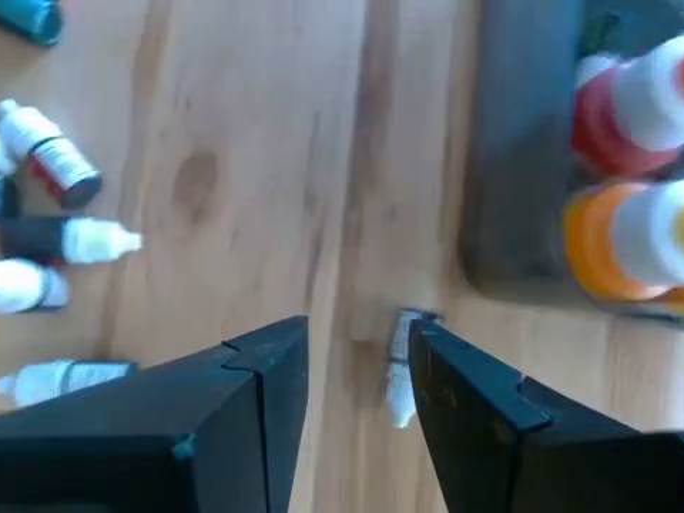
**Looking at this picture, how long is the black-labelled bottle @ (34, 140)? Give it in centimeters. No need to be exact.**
5 centimeters

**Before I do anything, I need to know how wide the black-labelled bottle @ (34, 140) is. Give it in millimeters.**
16 millimeters

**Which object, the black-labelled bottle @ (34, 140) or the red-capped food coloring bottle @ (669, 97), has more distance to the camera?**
the black-labelled bottle

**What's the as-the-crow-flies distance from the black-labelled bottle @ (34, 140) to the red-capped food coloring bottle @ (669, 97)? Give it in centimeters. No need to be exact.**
21 centimeters

